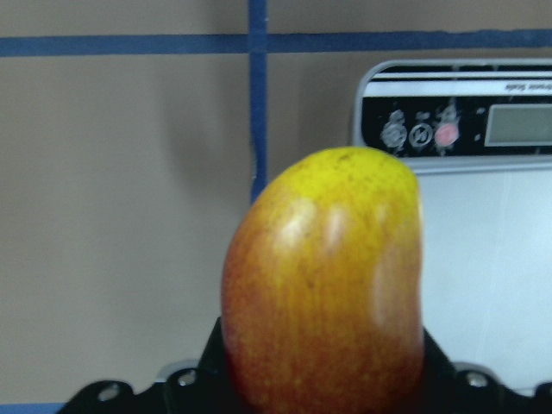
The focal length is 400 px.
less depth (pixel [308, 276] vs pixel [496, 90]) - pixel [308, 276]
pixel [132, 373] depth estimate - 27.3 cm
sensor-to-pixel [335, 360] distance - 10.9 cm
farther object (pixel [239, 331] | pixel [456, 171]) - pixel [456, 171]
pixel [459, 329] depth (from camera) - 25.6 cm
